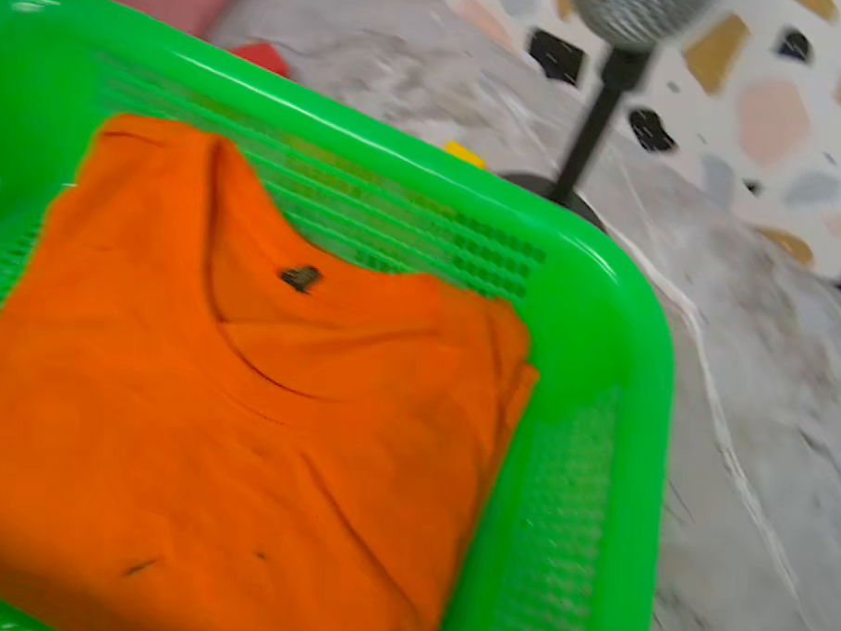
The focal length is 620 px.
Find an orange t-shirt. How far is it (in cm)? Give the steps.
Location: (199, 458)
Opposite edges: (1, 310), (463, 556)
Size in pixels = sqrt((463 - 1)**2 + (556 - 310)**2) = 523 px
Physical size ~ 24.3 cm
Depth = focal length * physical size / size in pixels = 620 * 24.3 / 523 = 28.8 cm
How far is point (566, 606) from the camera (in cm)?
23.2
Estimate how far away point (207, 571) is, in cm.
26.0
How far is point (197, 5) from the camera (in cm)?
44.8
